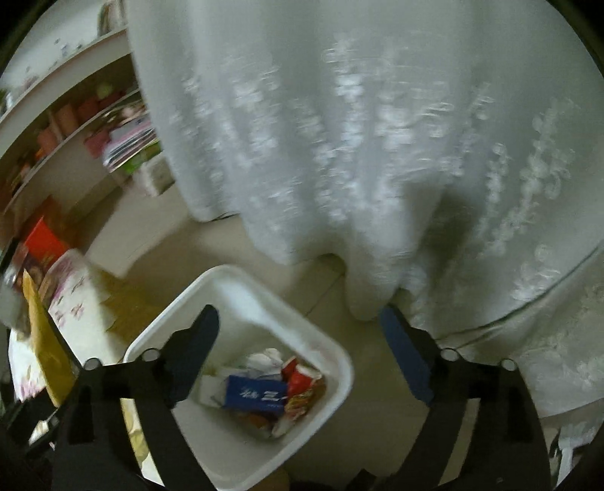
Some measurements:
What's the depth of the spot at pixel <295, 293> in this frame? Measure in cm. 53.5
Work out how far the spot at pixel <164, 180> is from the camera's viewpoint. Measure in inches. 33.0
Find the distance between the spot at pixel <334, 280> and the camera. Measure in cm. 54.7
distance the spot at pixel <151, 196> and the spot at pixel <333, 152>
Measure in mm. 883
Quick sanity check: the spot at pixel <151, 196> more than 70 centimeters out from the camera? Yes.
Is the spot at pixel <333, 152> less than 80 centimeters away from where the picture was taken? Yes.
